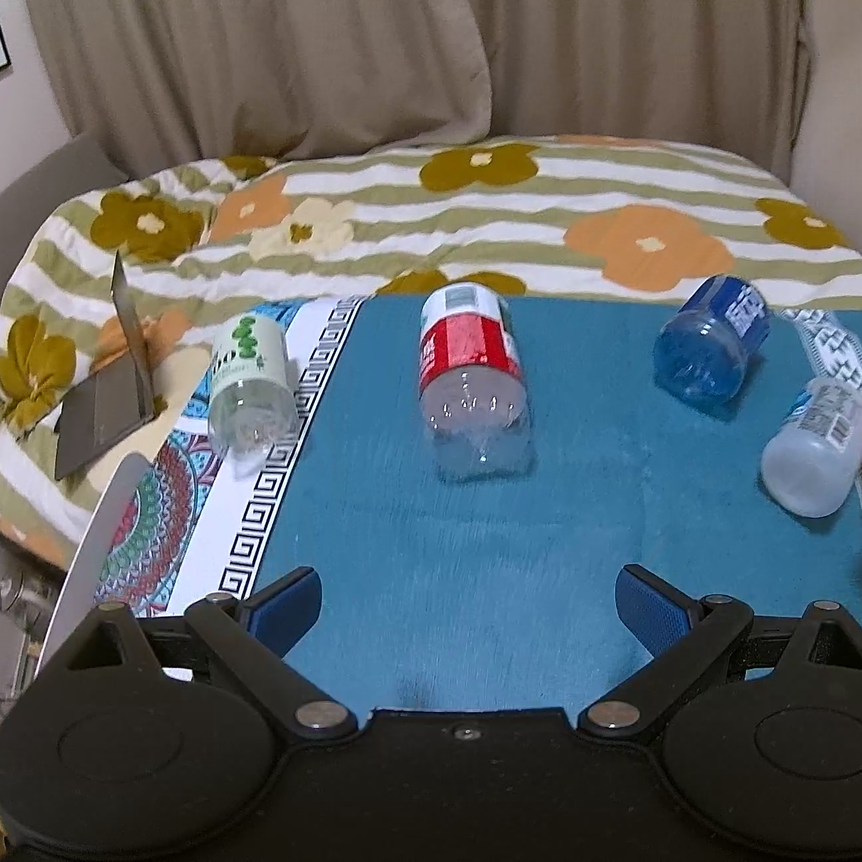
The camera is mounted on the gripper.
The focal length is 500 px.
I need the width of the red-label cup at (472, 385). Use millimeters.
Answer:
59mm
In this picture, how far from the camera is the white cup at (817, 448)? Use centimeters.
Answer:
21.8cm
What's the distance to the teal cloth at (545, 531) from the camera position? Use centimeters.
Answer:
27.1cm
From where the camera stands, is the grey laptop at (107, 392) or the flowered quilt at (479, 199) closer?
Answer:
The grey laptop
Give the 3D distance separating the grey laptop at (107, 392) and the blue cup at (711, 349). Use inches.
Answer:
34.0in
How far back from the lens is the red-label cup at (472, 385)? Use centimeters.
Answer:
27.3cm
